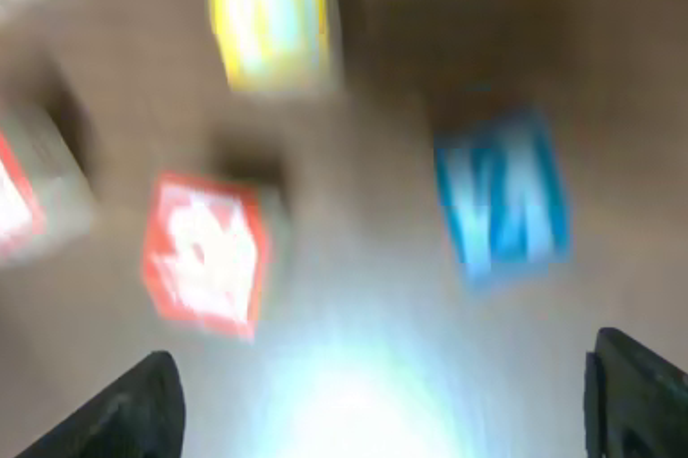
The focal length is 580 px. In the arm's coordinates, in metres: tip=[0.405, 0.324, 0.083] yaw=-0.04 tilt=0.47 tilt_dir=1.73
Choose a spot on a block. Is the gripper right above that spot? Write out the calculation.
Block: pixel (497, 172)
Going straight down, the gripper lands at: (399, 300)
Gap right in the picture ≈ 0.026 m
Gap up in the picture ≈ 0.038 m
Picture right, in the arm's axes = (cos(yaw), sin(yaw)) = (cos(-0.04), sin(-0.04)) = (0.999, -0.040)
Picture up, in the arm's axes = (-sin(yaw), cos(yaw)) = (0.040, 0.999)
Move = gap right × picture right + gap up × picture up = 0.026 × (0.999, -0.040) + 0.038 × (0.040, 0.999) = (0.027, 0.037) m
New position = tip + move = (0.405, 0.324) + (0.027, 0.037) = (0.432, 0.361) m
Length of the move = √(0.027² + 0.037²) = 0.046 m
Lined up (within 0.02 m)? 0.046 ≥ 0.02, so no
